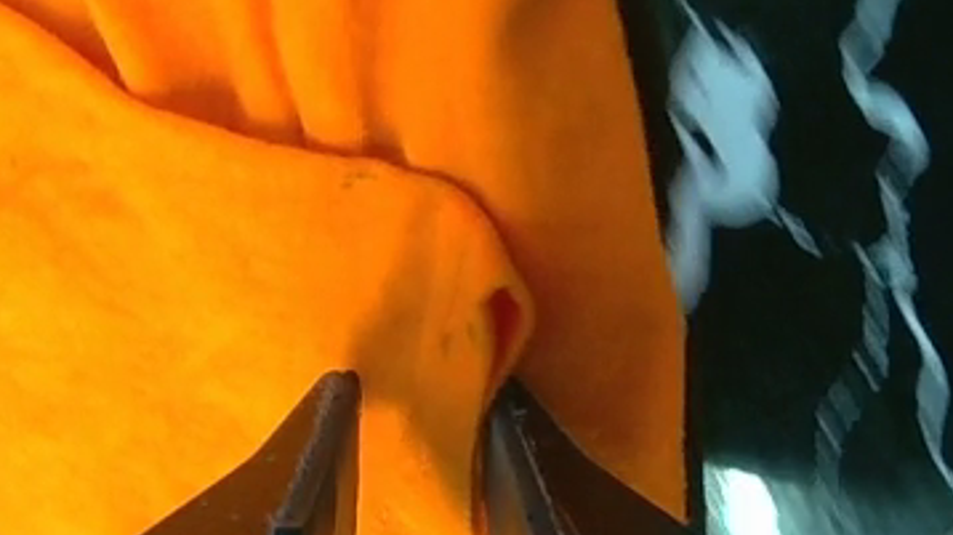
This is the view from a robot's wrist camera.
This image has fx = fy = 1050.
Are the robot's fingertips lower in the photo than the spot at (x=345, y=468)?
no
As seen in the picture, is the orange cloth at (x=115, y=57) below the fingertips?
no
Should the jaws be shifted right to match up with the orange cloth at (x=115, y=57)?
no
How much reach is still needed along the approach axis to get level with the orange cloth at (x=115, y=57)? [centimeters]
about 4.1 centimeters
